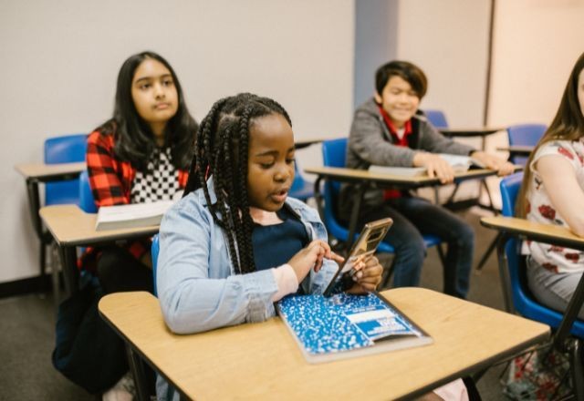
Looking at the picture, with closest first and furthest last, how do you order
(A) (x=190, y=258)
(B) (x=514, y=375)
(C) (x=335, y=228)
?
(A) (x=190, y=258) → (B) (x=514, y=375) → (C) (x=335, y=228)

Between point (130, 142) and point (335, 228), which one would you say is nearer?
point (130, 142)

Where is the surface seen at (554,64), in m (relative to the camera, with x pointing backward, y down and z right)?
(-4.45, -1.15, 2.21)

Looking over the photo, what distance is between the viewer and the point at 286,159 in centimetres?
111

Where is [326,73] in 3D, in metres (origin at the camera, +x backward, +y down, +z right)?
(-4.15, -1.00, 0.27)

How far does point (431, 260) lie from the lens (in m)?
3.67

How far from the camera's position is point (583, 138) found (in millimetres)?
1739

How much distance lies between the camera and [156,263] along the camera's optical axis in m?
1.24

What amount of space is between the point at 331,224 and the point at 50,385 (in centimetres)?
143

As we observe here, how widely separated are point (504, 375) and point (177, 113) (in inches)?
66.7

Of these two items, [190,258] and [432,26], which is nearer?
[190,258]

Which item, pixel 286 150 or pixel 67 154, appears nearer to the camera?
pixel 286 150

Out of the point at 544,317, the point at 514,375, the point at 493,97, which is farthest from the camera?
the point at 493,97

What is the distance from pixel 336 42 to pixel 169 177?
2522 millimetres

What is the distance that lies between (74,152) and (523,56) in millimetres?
3860

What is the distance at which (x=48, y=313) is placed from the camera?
288 cm

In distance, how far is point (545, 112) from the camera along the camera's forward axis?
178 inches

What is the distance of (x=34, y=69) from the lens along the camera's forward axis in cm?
300

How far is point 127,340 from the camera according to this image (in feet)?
3.05

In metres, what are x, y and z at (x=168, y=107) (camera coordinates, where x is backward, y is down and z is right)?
(-2.08, -0.37, -0.49)

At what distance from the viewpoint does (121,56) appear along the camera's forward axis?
327 cm

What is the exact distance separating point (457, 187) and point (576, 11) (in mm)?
1671

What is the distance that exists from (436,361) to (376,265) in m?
0.29
